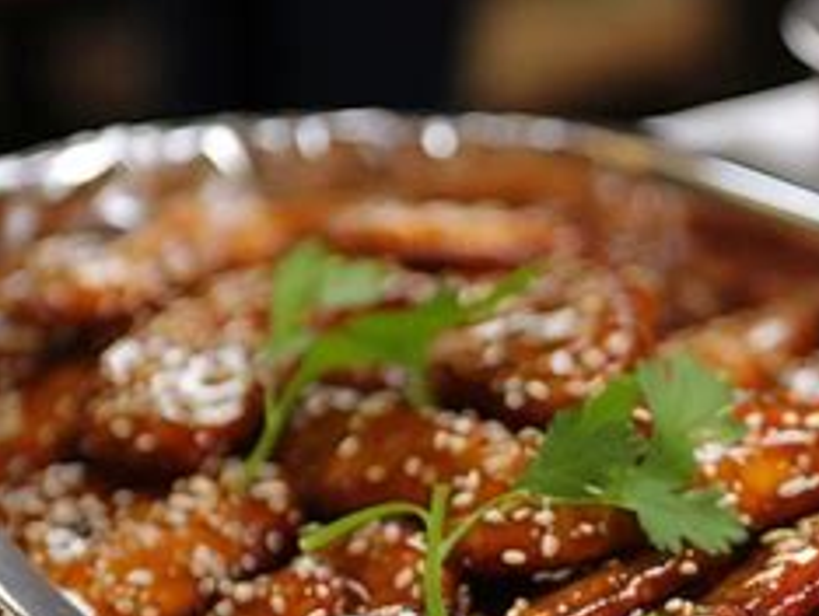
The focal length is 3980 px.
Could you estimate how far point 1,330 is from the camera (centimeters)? That's 67.8cm.
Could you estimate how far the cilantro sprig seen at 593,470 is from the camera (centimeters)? That's 57.0cm.
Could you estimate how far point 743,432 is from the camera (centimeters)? That's 58.9cm.
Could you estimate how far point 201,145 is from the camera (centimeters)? That's 74.7cm.
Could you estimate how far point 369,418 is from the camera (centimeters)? That's 61.8cm.
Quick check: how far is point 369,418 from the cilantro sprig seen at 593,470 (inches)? Approximately 2.4in.
